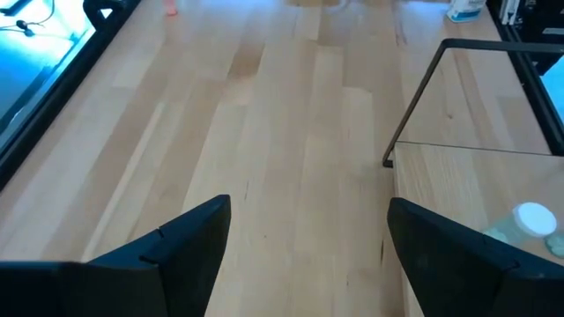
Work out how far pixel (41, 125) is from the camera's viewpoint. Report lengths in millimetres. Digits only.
413

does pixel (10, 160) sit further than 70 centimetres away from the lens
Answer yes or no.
no

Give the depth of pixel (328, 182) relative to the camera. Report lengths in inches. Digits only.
14.2

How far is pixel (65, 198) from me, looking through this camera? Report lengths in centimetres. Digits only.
35.7

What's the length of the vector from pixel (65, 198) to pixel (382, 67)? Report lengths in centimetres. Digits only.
49.9

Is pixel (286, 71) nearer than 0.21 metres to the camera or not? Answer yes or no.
no

